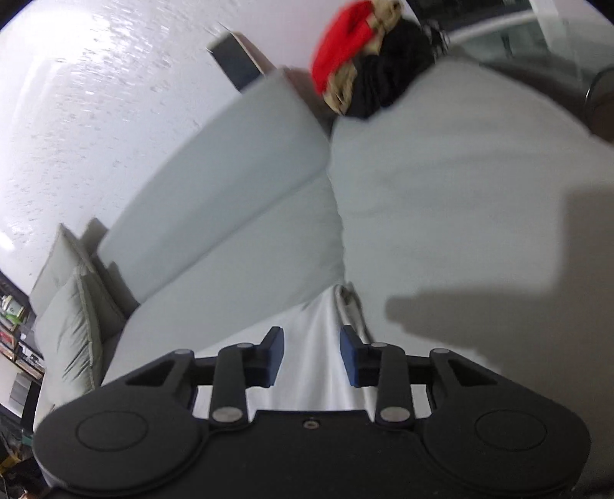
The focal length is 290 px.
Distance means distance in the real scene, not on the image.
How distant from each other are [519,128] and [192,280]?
0.68 meters

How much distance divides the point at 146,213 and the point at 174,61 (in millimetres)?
417

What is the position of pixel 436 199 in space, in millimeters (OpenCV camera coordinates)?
(112, -62, 237)

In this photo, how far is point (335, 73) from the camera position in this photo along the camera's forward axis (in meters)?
0.39

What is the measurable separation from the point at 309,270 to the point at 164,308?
0.47 m

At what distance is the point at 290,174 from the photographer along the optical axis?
57.8 cm

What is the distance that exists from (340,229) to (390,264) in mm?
162

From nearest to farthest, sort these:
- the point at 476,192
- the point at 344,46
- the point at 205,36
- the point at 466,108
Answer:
the point at 476,192, the point at 466,108, the point at 344,46, the point at 205,36

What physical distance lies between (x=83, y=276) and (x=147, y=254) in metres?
0.33

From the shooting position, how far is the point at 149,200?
659mm

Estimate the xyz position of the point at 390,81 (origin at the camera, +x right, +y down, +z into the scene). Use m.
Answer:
(0.115, -0.274, 0.345)

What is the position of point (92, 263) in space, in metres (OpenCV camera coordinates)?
(-0.813, -0.013, 0.822)

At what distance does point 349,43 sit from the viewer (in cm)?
35.5

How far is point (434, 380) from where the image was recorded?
7.8cm

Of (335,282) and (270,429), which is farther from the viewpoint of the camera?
(335,282)

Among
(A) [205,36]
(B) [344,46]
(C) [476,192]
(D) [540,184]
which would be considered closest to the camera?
(D) [540,184]

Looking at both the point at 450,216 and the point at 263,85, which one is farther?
the point at 263,85

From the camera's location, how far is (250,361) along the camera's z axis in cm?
9.5

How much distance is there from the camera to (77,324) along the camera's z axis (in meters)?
0.67

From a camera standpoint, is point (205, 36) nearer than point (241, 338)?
No

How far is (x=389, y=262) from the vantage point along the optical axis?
0.26m

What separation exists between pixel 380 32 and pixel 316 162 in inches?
11.65

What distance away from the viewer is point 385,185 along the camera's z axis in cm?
31.7
